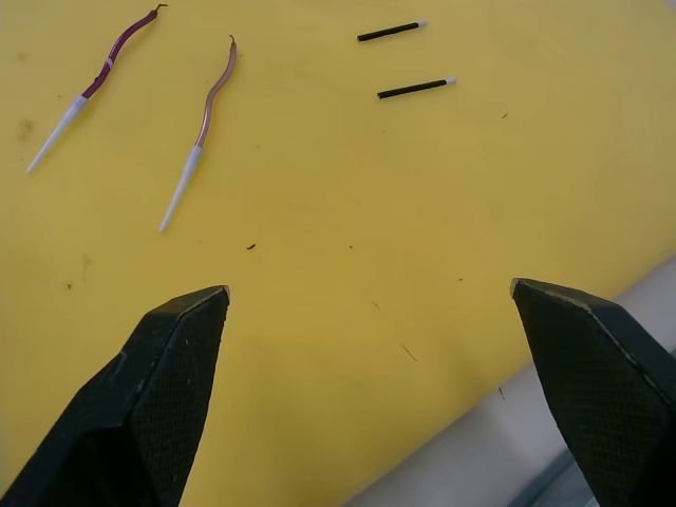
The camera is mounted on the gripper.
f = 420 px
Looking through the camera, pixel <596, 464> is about 71 millimeters away.
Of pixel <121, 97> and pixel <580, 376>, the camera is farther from pixel <121, 97>.
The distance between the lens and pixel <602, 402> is 69 millimeters.
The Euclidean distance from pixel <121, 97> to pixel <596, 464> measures 217 millimeters.
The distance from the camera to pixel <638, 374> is 62 millimeters.
